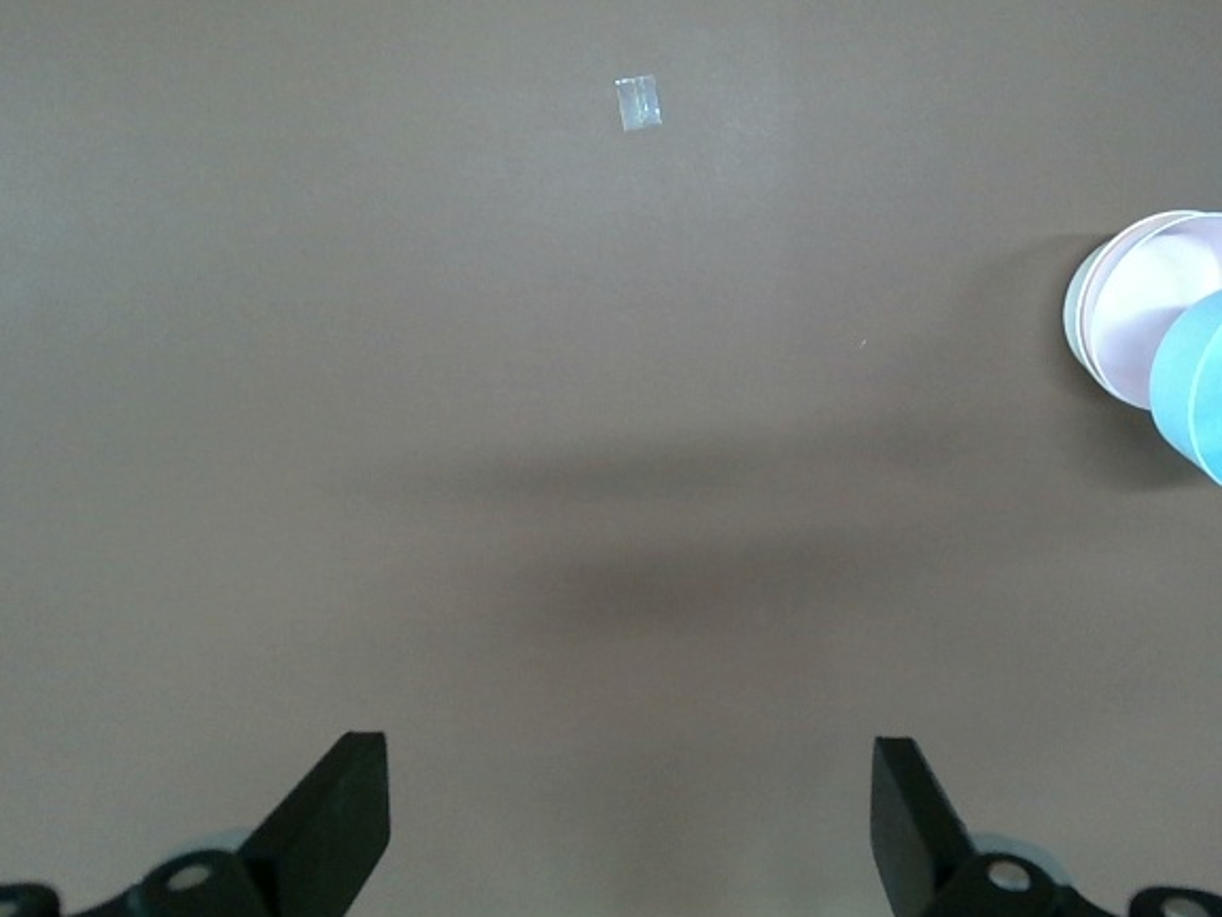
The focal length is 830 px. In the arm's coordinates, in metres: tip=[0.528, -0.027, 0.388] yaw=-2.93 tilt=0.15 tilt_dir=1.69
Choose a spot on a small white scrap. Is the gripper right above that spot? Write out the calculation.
Small white scrap: pixel (639, 102)
Spot straight below the gripper: (677, 397)
Gap right in the image ≈ -0.019 m
Gap up in the image ≈ 0.186 m
Image right, in the arm's axes = (cos(yaw), sin(yaw)) = (cos(-2.93), sin(-2.93)) = (-0.978, -0.210)
Image up, in the arm's axes = (-sin(yaw), cos(yaw)) = (0.210, -0.978)
Move = gap right × image right + gap up × image up = -0.019 × (-0.978, -0.210) + 0.186 × (0.210, -0.978) = (0.058, -0.178) m
Target = tip + move = (0.528, -0.027) + (0.058, -0.178) = (0.586, -0.205) m
Distance to move = √(0.058² + (-0.178)²) = 0.187 m
Lined up (within 0.02 m)? 0.187 ≥ 0.02, so no
